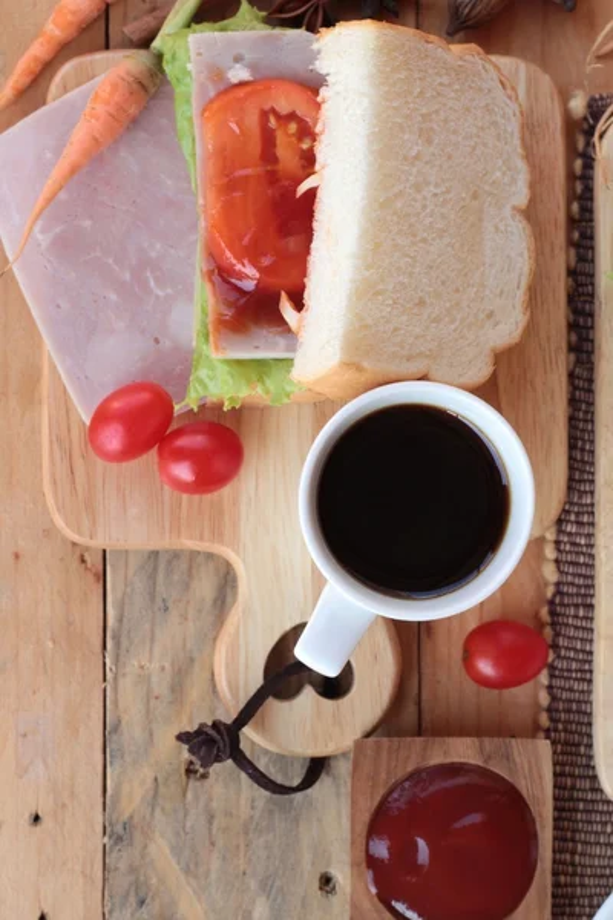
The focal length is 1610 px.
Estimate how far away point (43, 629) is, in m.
0.586
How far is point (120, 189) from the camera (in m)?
0.568
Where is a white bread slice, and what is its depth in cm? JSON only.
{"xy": [414, 215], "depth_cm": 50.9}
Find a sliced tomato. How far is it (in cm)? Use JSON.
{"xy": [261, 183], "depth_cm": 53.6}
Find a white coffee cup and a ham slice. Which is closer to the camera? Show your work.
White coffee cup: at (368, 601), depth ≈ 49.5 cm
Ham slice: at (207, 83), depth ≈ 54.6 cm
Compare the depths: 49.5 < 54.6
Closer: white coffee cup
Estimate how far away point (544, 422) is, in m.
0.560
